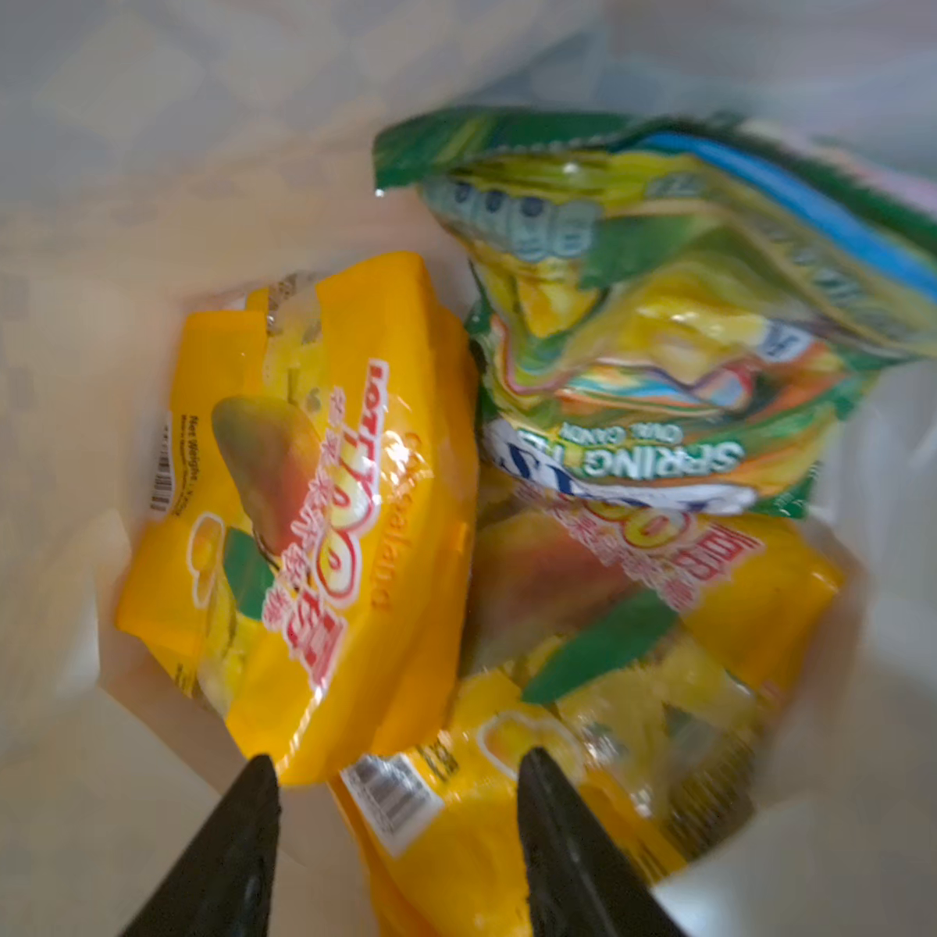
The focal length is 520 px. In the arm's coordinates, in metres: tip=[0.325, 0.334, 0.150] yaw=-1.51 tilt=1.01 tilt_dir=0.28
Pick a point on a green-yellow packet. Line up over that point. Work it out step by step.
Green-yellow packet: at (654, 324)
Going straight down, the gripper lands at: (489, 776)
Gap right in the image ≈ 0.065 m
Gap up in the image ≈ 0.091 m
Image right, in the arm's axes = (cos(yaw), sin(yaw)) = (cos(-1.51), sin(-1.51)) = (0.061, -0.998)
Image up, in the arm's axes = (-sin(yaw), cos(yaw)) = (0.998, 0.061)
Move = gap right · image right + gap up · image up = 0.065 · (0.061, -0.998) + 0.091 · (0.998, 0.061) = (0.095, -0.059) m
Target = tip + move = (0.325, 0.334) + (0.095, -0.059) = (0.420, 0.275) m
Distance to move = √(0.095² + (-0.059)²) = 0.112 m
Lined up already (within 0.02 m)? 0.112 ≥ 0.02, so no
